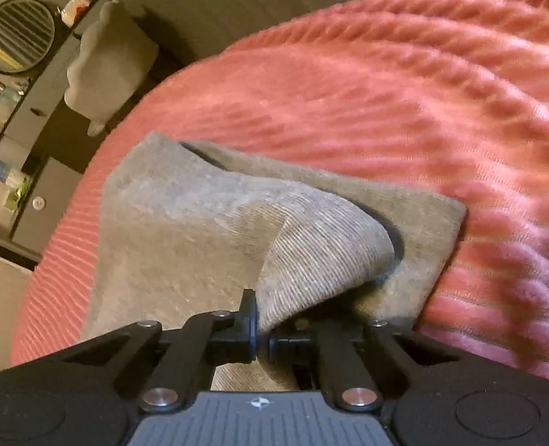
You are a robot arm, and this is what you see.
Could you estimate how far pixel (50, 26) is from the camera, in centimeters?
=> ~134 cm
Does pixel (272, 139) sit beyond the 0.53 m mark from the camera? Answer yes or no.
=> no
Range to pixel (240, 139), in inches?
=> ~10 in
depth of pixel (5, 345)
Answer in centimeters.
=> ~148 cm
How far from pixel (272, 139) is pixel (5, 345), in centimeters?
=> ~222 cm
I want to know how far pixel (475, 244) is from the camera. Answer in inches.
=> ~5 in
